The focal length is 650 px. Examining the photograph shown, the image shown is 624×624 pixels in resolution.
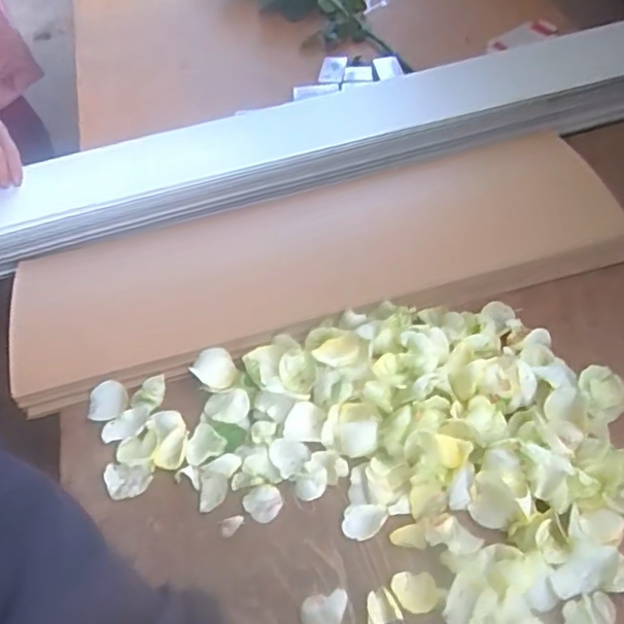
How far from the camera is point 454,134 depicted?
0.860 meters

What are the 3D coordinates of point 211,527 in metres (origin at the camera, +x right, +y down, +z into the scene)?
(-0.093, 0.201, 0.594)

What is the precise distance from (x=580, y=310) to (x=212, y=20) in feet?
2.900

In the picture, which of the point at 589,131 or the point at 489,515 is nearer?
the point at 489,515

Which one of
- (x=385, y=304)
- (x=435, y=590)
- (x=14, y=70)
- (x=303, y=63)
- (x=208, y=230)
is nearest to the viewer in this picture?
(x=435, y=590)

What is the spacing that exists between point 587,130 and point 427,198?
0.276m

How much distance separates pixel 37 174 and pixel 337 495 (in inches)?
22.21

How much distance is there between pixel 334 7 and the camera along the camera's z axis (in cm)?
112.7

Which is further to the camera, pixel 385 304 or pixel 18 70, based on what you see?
pixel 18 70

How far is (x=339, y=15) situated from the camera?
44.11 inches

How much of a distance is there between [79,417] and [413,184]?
478 mm

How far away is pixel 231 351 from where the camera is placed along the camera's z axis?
27.49 inches

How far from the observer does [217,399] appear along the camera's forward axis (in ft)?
2.189

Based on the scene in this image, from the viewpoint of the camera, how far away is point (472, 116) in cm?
86.2

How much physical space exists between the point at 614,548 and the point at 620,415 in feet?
0.441

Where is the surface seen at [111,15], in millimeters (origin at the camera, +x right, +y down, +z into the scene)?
(-378, -556, 1249)

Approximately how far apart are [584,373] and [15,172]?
2.349ft

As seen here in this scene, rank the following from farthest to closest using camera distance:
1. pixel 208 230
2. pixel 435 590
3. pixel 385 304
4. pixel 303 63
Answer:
pixel 303 63, pixel 208 230, pixel 385 304, pixel 435 590

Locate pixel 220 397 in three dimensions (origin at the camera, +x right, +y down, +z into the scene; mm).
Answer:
(-94, 90, 667)

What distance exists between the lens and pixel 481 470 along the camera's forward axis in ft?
1.893

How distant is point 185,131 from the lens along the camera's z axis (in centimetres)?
88.7

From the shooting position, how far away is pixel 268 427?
0.640m

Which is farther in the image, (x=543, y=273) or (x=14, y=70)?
(x=14, y=70)
